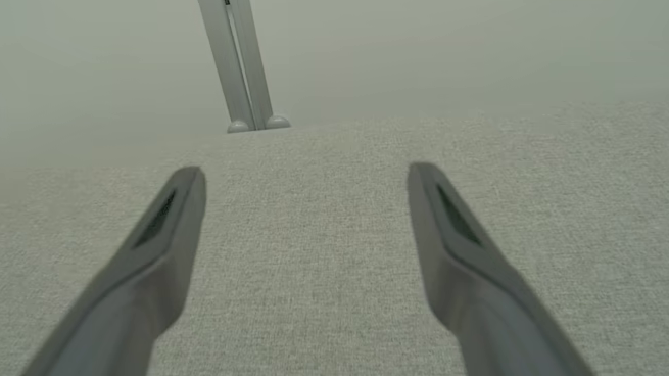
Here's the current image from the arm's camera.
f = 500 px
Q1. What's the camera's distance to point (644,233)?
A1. 29.3 cm

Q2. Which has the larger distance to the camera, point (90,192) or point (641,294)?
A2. point (90,192)

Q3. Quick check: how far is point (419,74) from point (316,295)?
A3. 55.3 cm

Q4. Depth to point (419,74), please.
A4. 76.2 cm

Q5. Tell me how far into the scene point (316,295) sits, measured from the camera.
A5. 27.8 cm

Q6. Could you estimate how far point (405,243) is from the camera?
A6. 30.4 cm

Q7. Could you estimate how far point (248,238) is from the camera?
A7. 32.5 cm

